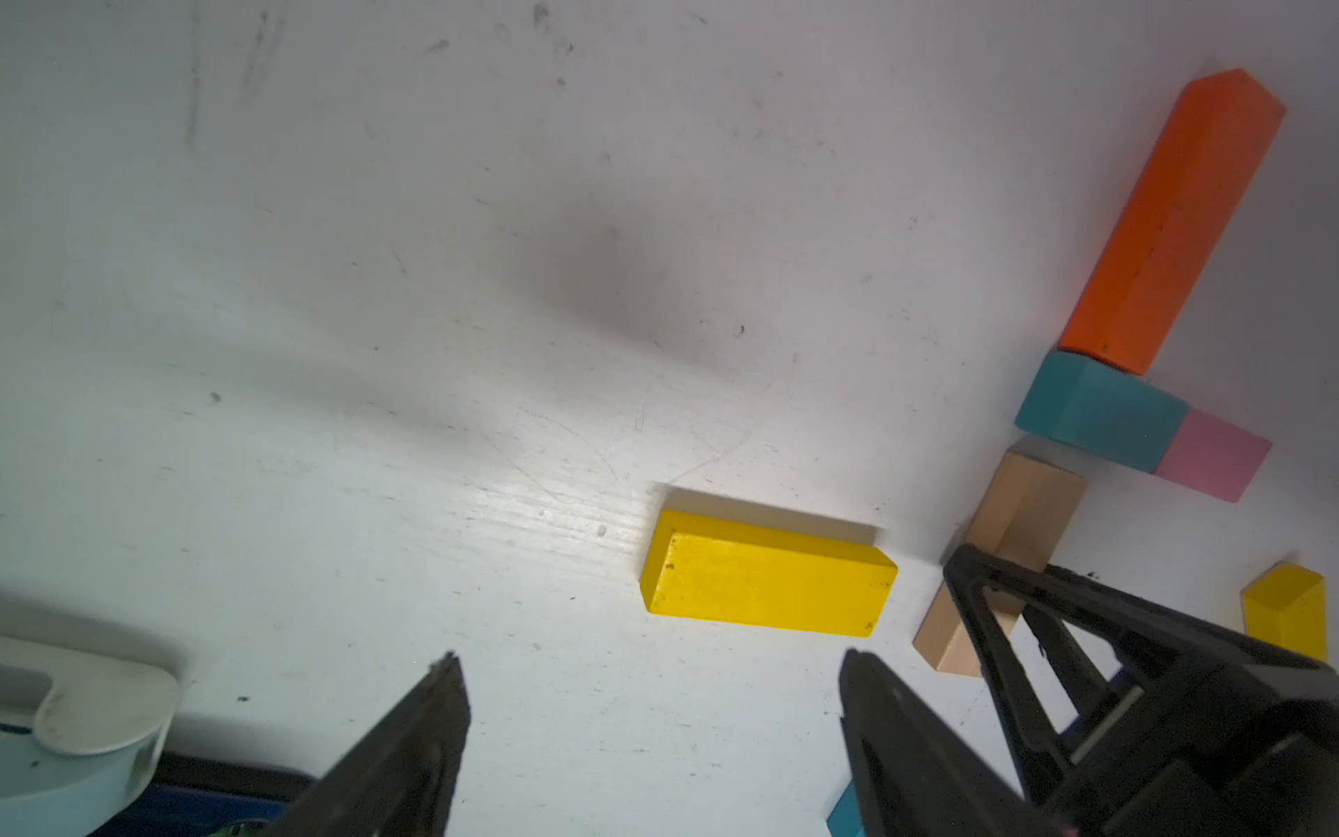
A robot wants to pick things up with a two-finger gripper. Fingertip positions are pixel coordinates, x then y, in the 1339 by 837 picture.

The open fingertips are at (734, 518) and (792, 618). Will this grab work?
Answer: No

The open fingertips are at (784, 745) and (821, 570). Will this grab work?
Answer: No

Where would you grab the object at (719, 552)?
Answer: [[746, 637], [796, 504]]

